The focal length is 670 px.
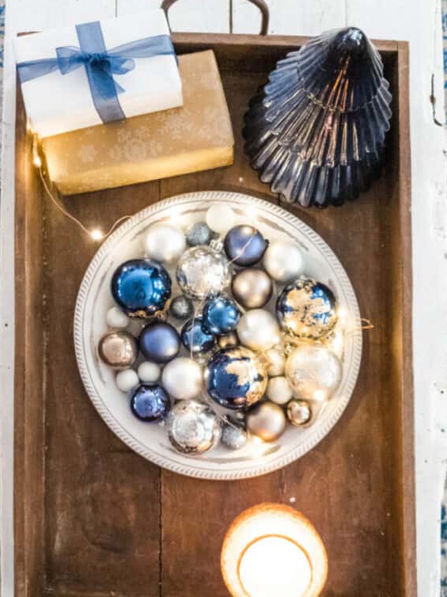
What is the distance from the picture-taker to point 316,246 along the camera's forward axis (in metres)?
0.80

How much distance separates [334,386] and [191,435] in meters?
0.17

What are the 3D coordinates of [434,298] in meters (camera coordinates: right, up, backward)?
(0.27, 0.00, -0.85)

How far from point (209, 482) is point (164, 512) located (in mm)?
67

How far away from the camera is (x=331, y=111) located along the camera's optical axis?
2.23 ft

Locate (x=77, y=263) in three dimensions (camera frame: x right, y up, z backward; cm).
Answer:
(-18, 4, -84)

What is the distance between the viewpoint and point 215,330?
75 cm

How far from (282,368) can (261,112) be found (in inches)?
11.6

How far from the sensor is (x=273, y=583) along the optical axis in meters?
0.67

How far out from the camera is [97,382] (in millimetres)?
795

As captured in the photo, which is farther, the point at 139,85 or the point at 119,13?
the point at 119,13

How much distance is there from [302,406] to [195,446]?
0.13 m

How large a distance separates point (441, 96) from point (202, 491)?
1.93 ft

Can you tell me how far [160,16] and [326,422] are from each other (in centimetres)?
50

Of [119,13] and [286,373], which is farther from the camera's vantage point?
[119,13]

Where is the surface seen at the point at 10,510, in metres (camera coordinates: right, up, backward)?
(-0.26, -0.26, -0.82)

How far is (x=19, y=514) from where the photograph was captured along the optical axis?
74 cm

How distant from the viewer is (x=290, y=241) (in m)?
0.81

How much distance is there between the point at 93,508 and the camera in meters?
0.82

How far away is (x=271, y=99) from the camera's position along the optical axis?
0.73 meters
